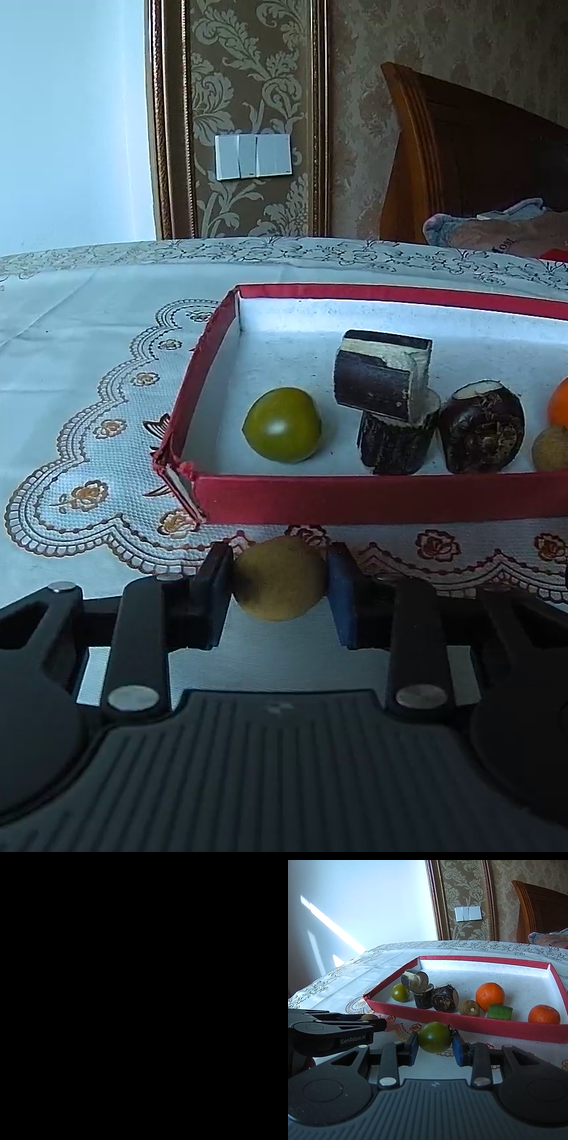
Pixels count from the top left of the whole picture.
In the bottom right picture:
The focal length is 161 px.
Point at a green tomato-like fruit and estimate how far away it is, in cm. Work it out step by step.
Pixel: (434, 1037)
Edge pixels: (433, 1021), (436, 1053)
Size in the image = sqrt((436 - 433)^2 + (1053 - 1021)^2) = 32 px
Actual size ≈ 2.8 cm
Depth = focal length * actual size / size in the image = 161 * 2.8 / 32 = 14.1 cm
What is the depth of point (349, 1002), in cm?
32.6
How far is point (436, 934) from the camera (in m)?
0.933
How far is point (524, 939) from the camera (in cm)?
100.0
